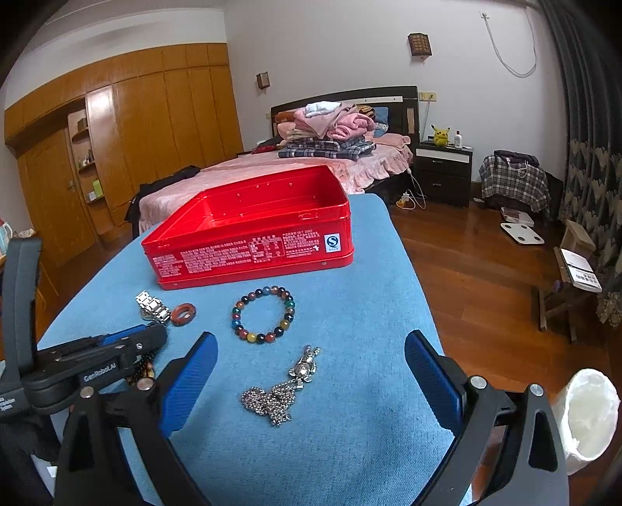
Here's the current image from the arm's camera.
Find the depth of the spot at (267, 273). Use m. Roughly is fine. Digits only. 0.25
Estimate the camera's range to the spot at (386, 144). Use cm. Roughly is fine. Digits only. 174
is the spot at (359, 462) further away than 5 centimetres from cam Yes
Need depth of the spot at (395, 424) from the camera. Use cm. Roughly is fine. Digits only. 11
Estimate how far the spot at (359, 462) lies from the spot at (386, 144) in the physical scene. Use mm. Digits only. 2072
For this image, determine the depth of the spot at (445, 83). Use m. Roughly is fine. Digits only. 1.42
